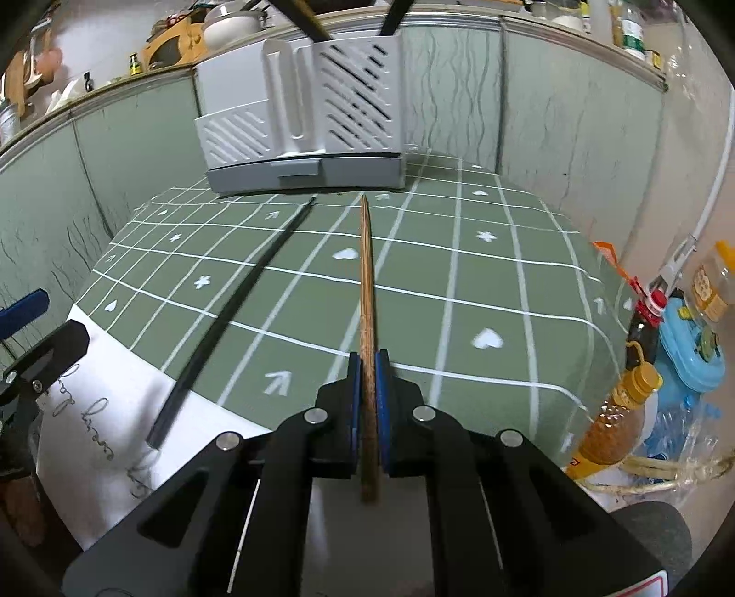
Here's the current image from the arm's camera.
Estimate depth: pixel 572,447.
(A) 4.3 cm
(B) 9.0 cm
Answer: (B) 9.0 cm
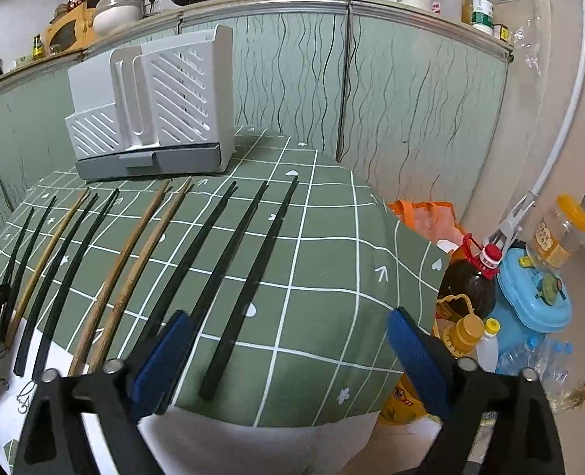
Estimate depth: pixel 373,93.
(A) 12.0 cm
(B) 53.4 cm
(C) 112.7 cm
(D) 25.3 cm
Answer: (B) 53.4 cm
